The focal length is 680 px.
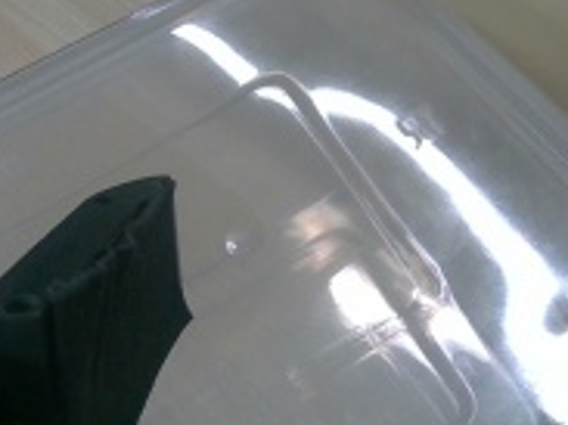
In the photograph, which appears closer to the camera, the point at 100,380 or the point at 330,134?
the point at 100,380

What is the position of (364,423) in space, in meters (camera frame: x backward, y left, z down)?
(-0.145, -0.018, 0.045)

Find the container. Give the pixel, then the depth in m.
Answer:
[299, 262], 0.177 m

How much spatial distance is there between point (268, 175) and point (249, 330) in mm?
45

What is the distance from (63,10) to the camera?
0.865 ft

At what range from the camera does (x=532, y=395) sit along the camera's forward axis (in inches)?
5.19

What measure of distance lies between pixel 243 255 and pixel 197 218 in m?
0.020

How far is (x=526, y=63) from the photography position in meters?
0.158

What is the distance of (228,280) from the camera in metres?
0.181

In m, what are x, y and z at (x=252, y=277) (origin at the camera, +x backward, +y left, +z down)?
(-0.179, 0.007, 0.017)

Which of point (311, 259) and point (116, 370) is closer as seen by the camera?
point (116, 370)

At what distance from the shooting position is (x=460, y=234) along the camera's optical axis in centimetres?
16.1

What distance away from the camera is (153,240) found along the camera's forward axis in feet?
0.294

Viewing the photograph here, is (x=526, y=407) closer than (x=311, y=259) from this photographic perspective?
Yes

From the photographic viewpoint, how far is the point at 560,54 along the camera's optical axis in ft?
0.481

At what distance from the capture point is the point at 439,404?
14.1 centimetres

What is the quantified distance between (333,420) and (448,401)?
0.026m
